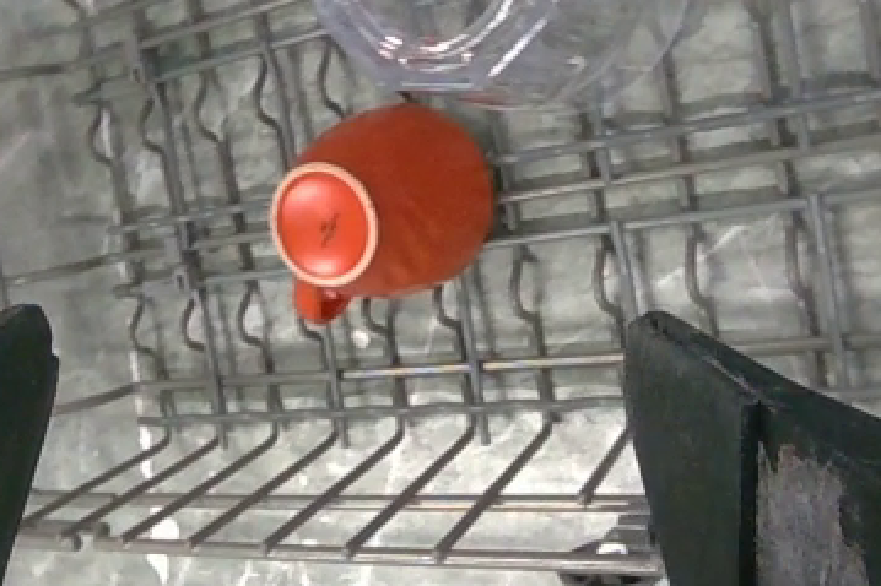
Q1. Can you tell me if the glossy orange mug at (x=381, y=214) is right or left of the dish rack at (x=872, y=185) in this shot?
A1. left

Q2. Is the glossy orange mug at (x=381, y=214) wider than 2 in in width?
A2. yes

